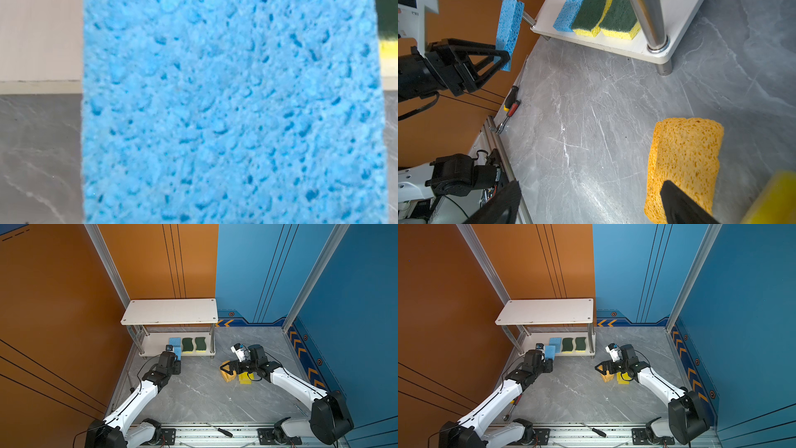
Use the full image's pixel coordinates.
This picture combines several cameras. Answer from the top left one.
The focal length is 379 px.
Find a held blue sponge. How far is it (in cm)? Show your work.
Location: (231, 131)
Endpoints: (81, 163), (385, 163)
Apparent size = 385 - 81 = 304 px
Actual size ≈ 7.3 cm
Distance = focal length * actual size / apparent size = 379 * 7.3 / 304 = 9.1 cm
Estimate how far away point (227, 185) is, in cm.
8.7
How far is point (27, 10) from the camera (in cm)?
24.4
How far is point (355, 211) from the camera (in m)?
0.089
